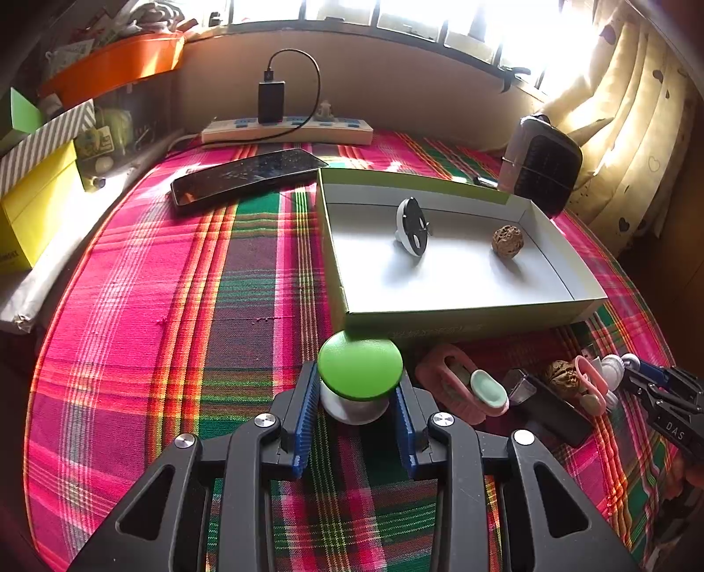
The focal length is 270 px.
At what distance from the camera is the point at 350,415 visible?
10.6 cm

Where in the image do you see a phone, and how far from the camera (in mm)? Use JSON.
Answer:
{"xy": [242, 176], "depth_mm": 227}

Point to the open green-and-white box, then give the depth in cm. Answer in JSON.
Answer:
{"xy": [462, 319], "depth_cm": 13.2}

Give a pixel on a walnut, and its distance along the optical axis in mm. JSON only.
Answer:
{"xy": [507, 240], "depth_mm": 202}

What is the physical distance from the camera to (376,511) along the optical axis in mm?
90

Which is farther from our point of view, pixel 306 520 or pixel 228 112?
pixel 228 112

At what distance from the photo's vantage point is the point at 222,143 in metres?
0.308

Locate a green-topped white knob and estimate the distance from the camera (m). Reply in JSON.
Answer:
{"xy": [360, 368], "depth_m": 0.100}

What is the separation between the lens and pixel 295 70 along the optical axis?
1.201 ft

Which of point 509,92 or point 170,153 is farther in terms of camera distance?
point 509,92

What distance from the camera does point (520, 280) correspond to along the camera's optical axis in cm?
20.4

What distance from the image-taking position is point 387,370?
101 millimetres

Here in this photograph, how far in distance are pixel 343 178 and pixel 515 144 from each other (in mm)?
235

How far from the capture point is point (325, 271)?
0.536ft

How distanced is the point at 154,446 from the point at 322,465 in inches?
3.22

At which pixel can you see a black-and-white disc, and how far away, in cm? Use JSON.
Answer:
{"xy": [412, 225], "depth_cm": 18.3}

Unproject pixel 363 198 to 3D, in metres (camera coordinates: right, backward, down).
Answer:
(0.008, -0.228, -0.088)

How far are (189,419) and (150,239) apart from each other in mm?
154

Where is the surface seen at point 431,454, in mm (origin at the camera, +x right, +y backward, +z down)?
(22, -66, 45)

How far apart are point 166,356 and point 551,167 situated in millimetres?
428

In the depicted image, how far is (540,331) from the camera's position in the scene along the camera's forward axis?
0.171m

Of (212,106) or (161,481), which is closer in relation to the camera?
(161,481)
